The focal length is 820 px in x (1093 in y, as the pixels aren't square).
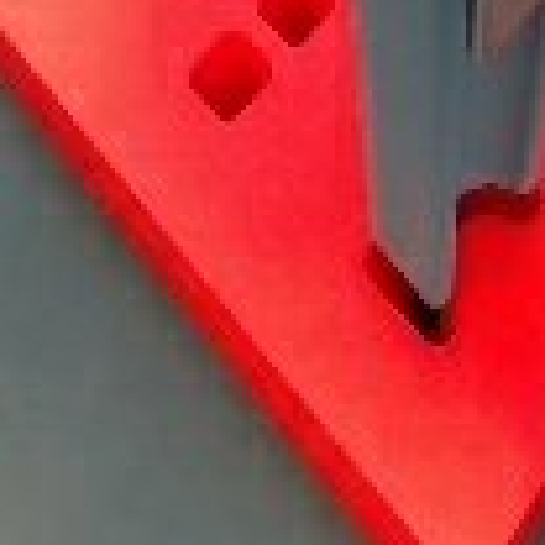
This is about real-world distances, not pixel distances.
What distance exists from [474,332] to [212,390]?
0.284ft

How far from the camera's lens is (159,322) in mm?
254

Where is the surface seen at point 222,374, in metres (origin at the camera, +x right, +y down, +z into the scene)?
(-0.013, 0.021, 0.245)

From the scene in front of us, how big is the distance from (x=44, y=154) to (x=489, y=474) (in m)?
0.17

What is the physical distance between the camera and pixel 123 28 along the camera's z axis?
0.755 feet

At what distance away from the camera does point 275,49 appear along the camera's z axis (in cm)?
22.0

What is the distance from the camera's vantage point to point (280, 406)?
216 mm

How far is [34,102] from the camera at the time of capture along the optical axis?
0.26m

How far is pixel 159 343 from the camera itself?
0.825 feet

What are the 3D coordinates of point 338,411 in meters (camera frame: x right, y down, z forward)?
(0.015, 0.023, 0.183)

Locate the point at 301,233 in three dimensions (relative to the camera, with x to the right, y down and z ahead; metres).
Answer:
(0.007, -0.007, 0.200)

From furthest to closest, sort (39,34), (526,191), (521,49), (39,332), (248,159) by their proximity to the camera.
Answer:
(39,332)
(39,34)
(248,159)
(526,191)
(521,49)

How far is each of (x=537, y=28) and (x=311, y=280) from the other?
0.232 ft

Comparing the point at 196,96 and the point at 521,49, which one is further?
the point at 196,96

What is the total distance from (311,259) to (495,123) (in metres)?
0.05

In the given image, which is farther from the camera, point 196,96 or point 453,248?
point 196,96

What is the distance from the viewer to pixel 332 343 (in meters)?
0.19

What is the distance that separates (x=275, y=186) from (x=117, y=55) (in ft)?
0.18

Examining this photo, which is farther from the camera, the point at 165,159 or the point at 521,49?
the point at 165,159

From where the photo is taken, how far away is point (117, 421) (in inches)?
9.62

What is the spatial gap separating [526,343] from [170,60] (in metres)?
0.11

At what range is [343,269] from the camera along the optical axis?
7.68 inches

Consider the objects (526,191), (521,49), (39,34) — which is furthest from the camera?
(39,34)
